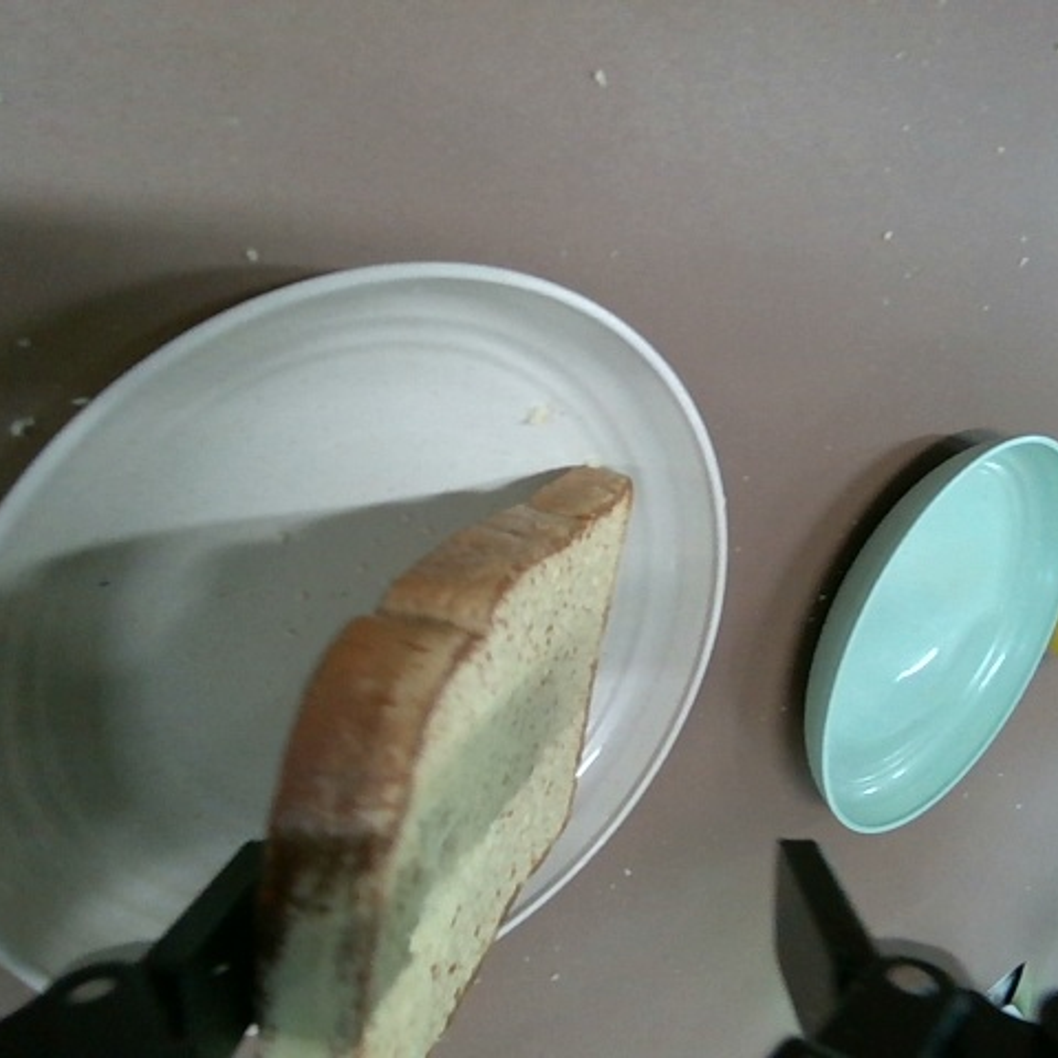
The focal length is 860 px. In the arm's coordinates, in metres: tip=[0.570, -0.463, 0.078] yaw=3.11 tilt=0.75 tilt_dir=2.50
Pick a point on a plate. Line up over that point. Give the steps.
Plate: at (208, 505)
Where the gripper would land: (503, 824)
Gap right in the image ≈ -0.028 m
Gap up in the image ≈ 0.056 m
Image right, in the arm's axes = (cos(yaw), sin(yaw)) = (cos(3.11), sin(3.11)) = (-1.000, 0.032)
Image up, in the arm's axes = (-sin(yaw), cos(yaw)) = (-0.032, -1.000)
Move = gap right · image right + gap up · image up = -0.028 · (-1.000, 0.032) + 0.056 · (-0.032, -1.000) = (0.026, -0.057) m
New position = tip + move = (0.570, -0.463) + (0.026, -0.057) = (0.596, -0.520) m
Length of the move = √(0.026² + (-0.057)²) = 0.063 m
Lined up already (within 0.02 m)? 0.063 ≥ 0.02, so no
